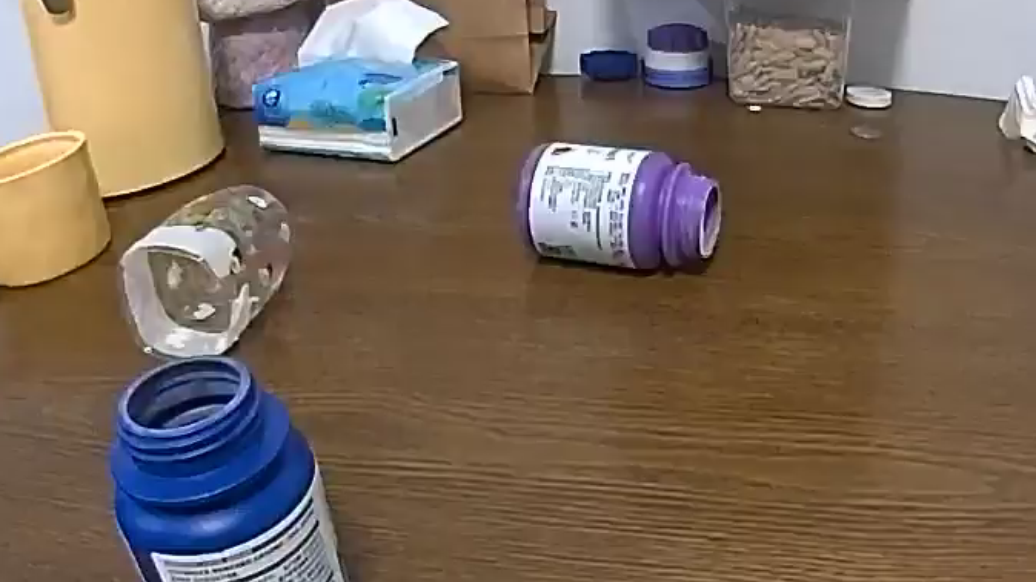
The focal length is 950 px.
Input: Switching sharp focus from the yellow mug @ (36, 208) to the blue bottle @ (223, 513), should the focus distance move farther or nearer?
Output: nearer
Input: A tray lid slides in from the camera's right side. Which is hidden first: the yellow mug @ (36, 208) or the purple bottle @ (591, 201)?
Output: the purple bottle
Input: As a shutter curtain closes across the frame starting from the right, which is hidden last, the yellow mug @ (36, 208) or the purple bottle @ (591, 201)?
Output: the yellow mug
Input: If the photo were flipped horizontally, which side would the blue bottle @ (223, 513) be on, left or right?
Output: right
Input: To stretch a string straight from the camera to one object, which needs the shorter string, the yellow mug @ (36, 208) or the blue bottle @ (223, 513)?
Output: the blue bottle
